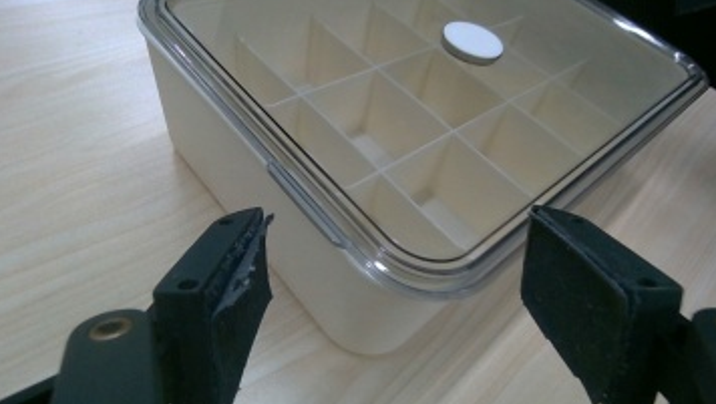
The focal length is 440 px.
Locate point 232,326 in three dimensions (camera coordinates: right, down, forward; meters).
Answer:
(-0.022, 0.022, 0.075)

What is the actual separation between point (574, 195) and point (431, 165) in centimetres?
8.8

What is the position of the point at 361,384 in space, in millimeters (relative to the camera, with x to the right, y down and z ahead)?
(1, 82, 194)

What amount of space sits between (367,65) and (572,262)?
211 mm

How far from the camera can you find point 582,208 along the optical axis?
30.0cm

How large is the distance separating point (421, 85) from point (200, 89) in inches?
6.87

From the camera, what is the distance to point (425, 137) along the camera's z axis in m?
0.257

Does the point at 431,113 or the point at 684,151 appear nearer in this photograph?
the point at 431,113

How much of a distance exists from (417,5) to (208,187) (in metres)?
0.233

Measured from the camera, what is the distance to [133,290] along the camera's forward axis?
0.649ft

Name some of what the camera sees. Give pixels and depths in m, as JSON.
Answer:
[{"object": "box", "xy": [381, 300], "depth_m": 0.153}, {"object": "disc", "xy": [471, 41], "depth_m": 0.243}]

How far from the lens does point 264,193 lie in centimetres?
18.0

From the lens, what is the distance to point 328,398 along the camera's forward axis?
0.614 ft

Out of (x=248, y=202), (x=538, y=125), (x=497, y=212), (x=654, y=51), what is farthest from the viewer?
(x=654, y=51)

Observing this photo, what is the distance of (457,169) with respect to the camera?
0.815 ft

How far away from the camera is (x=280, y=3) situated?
26.4 centimetres

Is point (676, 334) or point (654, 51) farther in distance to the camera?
point (654, 51)

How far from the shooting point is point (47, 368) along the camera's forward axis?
0.171 metres
